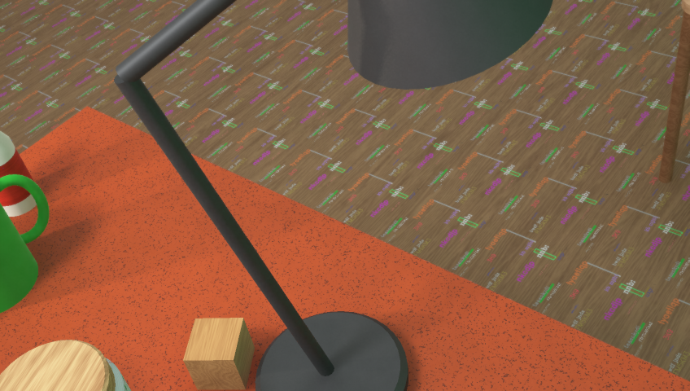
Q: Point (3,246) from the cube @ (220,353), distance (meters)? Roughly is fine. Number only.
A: 0.24
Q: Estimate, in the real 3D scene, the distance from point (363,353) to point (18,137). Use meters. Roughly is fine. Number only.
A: 1.98
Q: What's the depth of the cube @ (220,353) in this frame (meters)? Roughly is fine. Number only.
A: 0.61
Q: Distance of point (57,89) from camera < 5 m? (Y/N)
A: Y.
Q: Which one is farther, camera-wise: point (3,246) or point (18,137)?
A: point (18,137)
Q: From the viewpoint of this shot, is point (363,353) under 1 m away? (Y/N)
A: Y.
